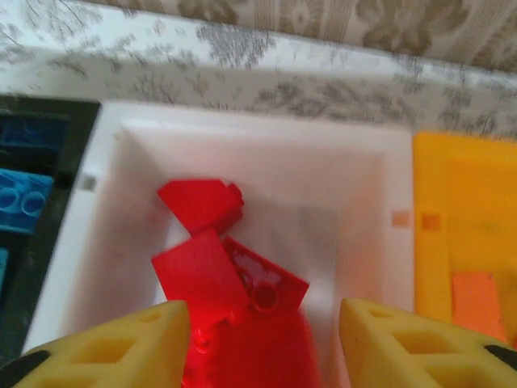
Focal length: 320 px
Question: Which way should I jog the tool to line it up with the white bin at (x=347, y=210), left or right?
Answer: Right

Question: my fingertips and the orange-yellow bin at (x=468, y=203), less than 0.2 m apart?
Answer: Yes

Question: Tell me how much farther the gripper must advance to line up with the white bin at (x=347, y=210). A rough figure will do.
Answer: Approx. 0.07 m

